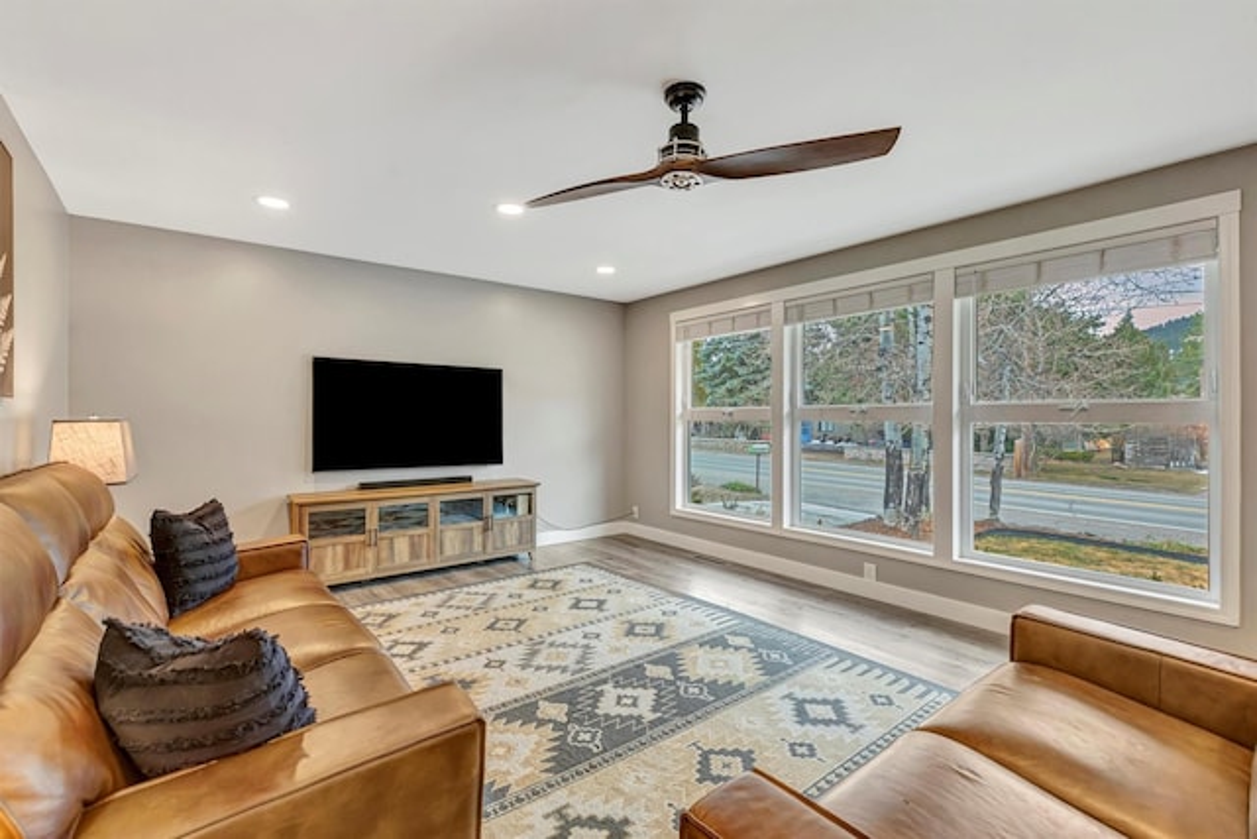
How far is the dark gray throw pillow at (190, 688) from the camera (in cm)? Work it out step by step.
Edge pixels: (94, 697), (309, 697)
Physical size ≈ 38.7 cm
Apparent size = 309 − 94 = 215 px
Focal length ≈ 580 px
Distance from the camera = focal length × physical size ÷ apparent size = 580 × 38.7 ÷ 215 = 104.4 cm
